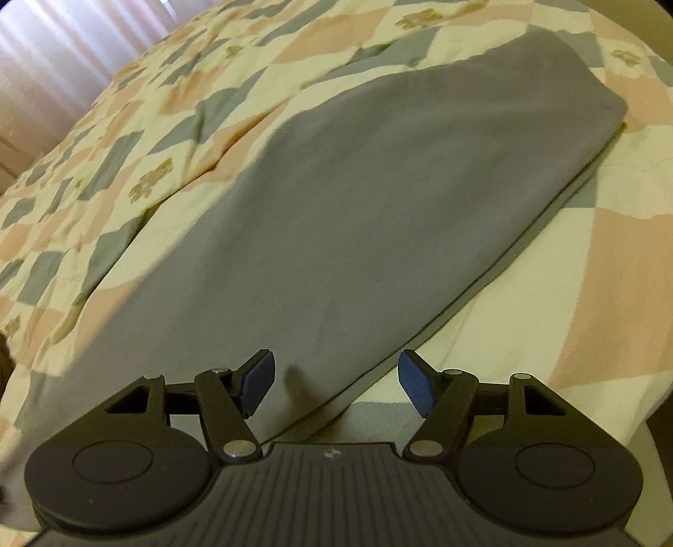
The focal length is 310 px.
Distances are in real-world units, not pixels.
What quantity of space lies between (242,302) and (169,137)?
0.343 m

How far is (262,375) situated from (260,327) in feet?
0.269

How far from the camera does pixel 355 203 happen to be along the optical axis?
0.698ft

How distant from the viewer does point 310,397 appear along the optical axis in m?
0.172

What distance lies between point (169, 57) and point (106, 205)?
1.917 feet

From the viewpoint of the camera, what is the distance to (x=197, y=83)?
1.493 ft

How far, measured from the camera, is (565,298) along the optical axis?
148mm

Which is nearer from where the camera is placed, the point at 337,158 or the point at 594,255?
the point at 594,255

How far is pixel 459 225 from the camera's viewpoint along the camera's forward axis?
188 millimetres

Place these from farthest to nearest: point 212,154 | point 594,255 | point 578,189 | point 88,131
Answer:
1. point 88,131
2. point 212,154
3. point 578,189
4. point 594,255

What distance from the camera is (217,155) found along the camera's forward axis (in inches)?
13.41

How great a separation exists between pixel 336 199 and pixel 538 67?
0.286 meters

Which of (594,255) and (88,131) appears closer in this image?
(594,255)

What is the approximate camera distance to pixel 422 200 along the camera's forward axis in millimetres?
201

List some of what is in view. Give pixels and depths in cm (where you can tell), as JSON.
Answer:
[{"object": "pale curtain", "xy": [71, 50]}, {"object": "checked quilt", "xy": [125, 139], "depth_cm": 45.9}, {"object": "grey garment", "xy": [378, 202], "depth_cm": 20.8}]

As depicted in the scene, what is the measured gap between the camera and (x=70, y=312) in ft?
1.071

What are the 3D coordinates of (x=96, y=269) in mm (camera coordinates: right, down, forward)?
(-328, -17, 342)

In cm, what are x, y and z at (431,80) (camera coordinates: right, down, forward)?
(9.2, -18.9, 24.0)
